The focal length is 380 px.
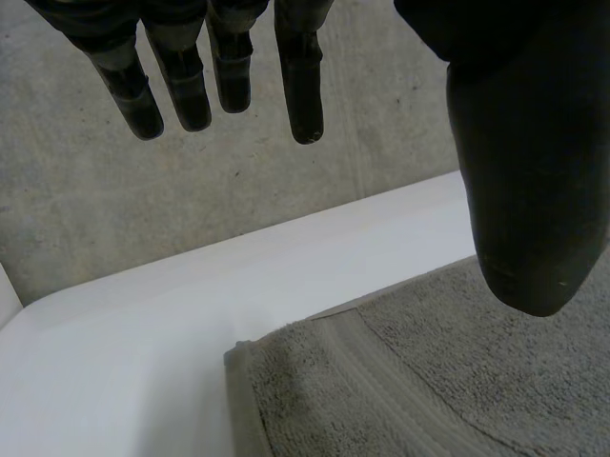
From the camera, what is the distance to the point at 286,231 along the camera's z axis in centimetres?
59.5

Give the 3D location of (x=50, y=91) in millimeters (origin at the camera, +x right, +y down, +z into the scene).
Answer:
(-349, -192, 507)

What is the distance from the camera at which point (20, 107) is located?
0.500 metres

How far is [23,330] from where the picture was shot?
456mm

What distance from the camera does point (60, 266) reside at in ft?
1.831

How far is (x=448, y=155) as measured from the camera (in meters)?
0.717

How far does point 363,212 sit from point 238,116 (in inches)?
9.82

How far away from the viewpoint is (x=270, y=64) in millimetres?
584

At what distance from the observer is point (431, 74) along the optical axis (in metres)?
0.670

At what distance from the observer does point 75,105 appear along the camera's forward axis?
1.702 feet

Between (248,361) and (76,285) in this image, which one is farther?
(76,285)

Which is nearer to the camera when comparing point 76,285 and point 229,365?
point 229,365

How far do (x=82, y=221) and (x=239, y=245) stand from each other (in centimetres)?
23.5

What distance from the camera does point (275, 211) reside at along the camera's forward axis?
63.9 cm

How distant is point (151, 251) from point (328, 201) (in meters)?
0.307

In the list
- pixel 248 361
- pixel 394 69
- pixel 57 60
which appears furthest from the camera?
pixel 394 69

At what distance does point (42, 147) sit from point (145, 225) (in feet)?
0.565

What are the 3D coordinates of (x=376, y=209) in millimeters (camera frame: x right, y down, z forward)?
(112, -35, 599)

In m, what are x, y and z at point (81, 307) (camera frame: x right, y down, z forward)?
(-0.295, 0.099, 0.487)

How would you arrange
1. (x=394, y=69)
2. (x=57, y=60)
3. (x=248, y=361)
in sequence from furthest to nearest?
(x=394, y=69) → (x=57, y=60) → (x=248, y=361)

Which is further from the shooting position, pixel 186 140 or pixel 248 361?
pixel 186 140

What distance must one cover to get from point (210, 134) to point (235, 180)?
81 millimetres

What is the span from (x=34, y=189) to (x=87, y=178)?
70 mm
